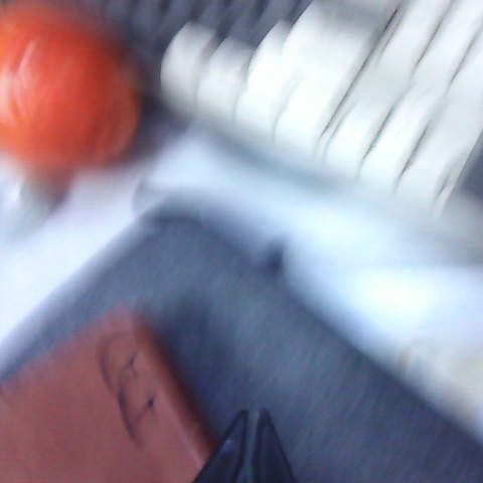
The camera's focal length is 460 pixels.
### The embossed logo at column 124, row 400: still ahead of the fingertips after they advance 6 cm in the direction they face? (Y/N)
N

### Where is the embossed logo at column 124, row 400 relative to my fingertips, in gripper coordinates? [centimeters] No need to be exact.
Left 5 cm, down 4 cm, forward 4 cm

